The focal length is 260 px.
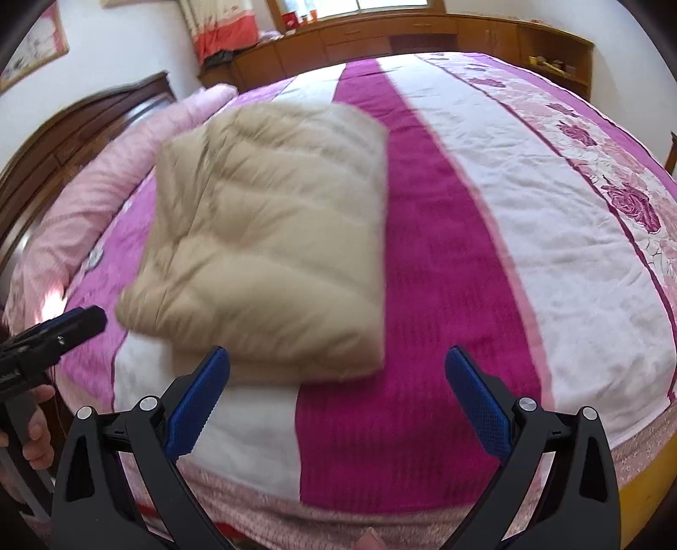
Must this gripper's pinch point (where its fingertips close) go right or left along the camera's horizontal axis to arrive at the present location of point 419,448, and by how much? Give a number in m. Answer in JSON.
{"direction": "right", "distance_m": 0.056}

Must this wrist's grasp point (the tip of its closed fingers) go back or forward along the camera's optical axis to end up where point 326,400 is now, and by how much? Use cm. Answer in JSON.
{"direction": "forward", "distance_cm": 4.7}

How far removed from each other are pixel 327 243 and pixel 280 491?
0.677 feet

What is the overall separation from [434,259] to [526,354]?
0.404 feet

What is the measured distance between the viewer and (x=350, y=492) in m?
0.15

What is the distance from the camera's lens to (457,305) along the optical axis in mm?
203

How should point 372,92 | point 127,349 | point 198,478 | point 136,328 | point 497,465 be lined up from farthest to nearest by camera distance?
point 372,92
point 127,349
point 198,478
point 136,328
point 497,465

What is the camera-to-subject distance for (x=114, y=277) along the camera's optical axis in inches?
15.98

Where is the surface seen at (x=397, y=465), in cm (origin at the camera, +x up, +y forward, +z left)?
(-13.3, 14.7, -4.3)

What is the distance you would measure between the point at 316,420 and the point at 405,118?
0.51 m

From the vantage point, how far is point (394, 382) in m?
0.17

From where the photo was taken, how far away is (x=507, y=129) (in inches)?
13.22

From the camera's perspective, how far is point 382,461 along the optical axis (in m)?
0.15

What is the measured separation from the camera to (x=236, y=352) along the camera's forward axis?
0.16 m

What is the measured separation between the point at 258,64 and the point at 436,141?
2.19 m

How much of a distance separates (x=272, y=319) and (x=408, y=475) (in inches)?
5.77

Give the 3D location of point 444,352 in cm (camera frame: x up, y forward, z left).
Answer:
(-5.6, 17.8, -8.1)

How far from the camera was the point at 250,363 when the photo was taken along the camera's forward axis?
0.17m

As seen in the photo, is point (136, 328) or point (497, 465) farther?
point (136, 328)

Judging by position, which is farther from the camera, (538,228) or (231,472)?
(538,228)

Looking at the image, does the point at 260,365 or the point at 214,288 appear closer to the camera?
the point at 214,288

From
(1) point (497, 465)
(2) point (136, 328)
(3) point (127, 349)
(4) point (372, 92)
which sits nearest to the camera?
(1) point (497, 465)

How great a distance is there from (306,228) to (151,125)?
1.17 meters

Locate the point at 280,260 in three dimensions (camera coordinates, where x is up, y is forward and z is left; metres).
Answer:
(0.010, 0.155, 0.033)

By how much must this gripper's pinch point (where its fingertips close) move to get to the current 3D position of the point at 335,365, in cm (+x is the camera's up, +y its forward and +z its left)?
(-1.8, 2.8, 0.1)

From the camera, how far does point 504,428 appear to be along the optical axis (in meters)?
0.06

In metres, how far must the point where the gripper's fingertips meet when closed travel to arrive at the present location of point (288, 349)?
0.04
